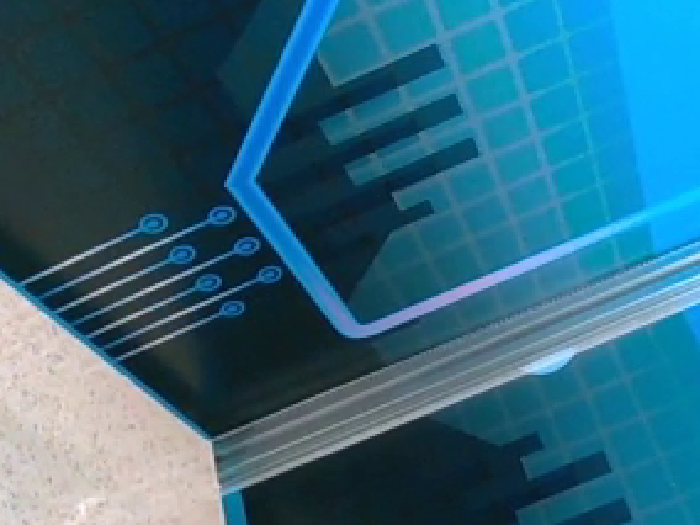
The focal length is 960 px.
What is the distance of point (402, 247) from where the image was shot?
2.370ft

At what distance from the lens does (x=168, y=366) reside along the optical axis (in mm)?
763

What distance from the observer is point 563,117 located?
2.144 feet

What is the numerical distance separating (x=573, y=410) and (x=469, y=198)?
21.7 centimetres

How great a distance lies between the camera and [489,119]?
0.641 meters

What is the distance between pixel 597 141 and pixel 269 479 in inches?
16.28

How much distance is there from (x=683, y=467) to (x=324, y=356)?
12.05 inches

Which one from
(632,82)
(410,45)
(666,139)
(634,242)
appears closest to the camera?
(410,45)

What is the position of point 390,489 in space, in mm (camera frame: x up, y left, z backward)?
(-194, -35, -812)

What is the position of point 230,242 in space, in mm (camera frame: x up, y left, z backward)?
(13, 80, -676)

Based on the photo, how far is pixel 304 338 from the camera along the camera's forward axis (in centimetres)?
78.1

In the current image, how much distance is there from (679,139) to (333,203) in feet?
0.853

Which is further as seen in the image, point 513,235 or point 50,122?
point 513,235

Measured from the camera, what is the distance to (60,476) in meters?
0.573

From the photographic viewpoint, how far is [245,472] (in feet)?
2.763

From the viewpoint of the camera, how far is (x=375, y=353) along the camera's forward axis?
0.818 meters

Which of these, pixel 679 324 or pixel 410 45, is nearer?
pixel 410 45

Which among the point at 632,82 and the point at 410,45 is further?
the point at 632,82

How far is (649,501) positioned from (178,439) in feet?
1.214

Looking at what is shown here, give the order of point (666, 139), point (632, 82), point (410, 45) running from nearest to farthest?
point (410, 45), point (632, 82), point (666, 139)

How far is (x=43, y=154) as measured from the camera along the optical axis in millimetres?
582

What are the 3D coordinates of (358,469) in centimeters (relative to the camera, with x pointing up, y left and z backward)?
(-18.0, -0.8, -83.2)

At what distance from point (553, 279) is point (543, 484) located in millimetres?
170
